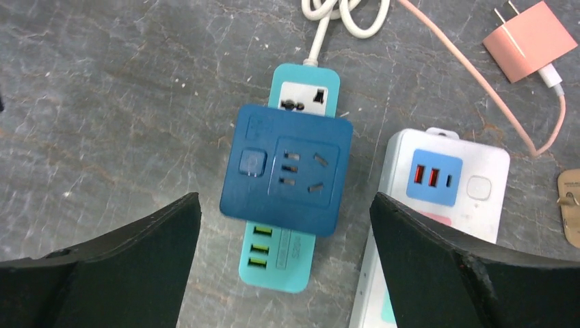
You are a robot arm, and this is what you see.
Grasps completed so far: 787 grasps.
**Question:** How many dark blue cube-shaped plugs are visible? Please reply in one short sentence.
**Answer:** There is one dark blue cube-shaped plug.

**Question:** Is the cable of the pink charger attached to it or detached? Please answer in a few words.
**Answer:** Attached to the charger

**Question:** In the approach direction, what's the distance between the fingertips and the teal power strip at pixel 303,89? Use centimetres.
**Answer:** 9.4 centimetres

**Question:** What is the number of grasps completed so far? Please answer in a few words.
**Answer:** 787 grasps

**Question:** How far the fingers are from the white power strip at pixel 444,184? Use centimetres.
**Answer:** 12.0 centimetres

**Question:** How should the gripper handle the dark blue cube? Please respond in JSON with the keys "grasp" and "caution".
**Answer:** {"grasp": "Close the fingers on two opposite sides of the cube.", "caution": "Lift gently, as it may be attached to the strip beneath it."}

